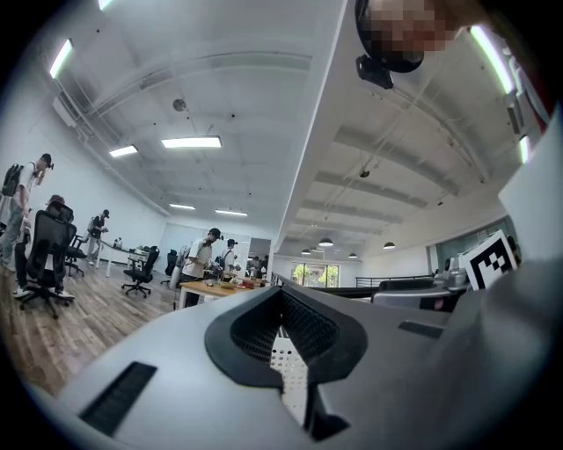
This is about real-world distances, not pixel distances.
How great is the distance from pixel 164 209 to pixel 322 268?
7.614 meters

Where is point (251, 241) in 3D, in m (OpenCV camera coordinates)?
(-1.216, 0.843, 5.399)

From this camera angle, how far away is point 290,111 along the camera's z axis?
77.19 inches

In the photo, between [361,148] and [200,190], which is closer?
[361,148]

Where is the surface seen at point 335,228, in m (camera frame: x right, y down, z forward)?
(2.626, 0.379, 6.039)

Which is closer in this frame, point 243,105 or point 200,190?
point 243,105

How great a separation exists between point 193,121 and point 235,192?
2.804m

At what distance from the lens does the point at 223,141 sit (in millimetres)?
2690

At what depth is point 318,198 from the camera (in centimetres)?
462.9

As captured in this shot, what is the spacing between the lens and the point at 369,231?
244.39 inches

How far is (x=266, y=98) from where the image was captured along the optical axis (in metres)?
1.762

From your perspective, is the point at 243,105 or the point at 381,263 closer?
the point at 243,105

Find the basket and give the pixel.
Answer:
[290, 369]

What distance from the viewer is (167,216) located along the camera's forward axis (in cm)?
506.3

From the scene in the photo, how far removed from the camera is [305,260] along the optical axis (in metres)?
6.111

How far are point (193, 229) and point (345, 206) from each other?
630.0 centimetres

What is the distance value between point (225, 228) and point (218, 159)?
118.37 inches

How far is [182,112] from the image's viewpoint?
73.75 inches
